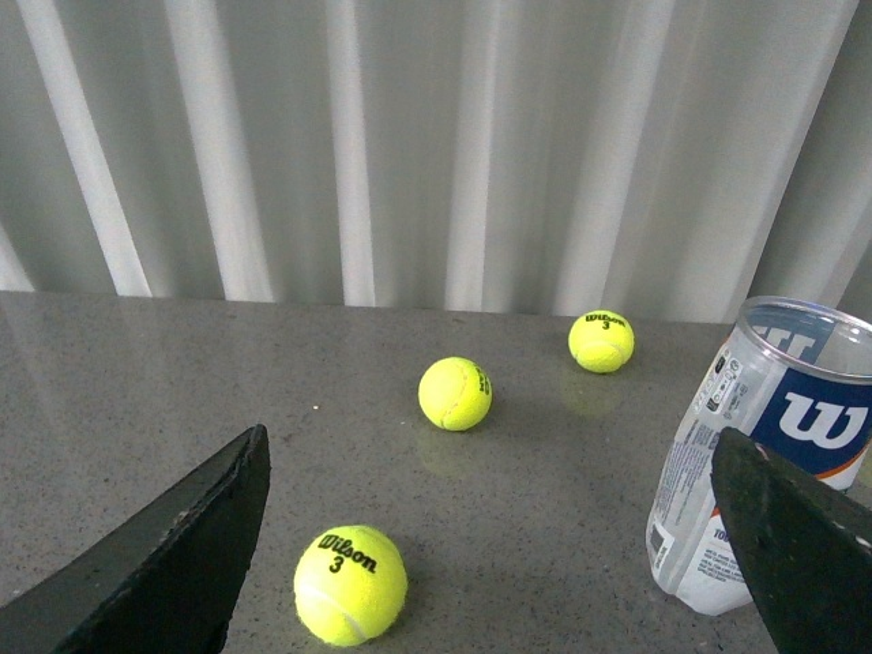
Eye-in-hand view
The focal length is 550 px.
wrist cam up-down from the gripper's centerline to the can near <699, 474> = down 6.5 inches
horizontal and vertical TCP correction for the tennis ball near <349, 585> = left 2.3 inches, down 8.1 inches
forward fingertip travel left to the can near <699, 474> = 6.4 inches
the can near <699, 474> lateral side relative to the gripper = right
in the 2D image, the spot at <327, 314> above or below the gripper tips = above
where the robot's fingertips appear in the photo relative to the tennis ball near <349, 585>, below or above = above
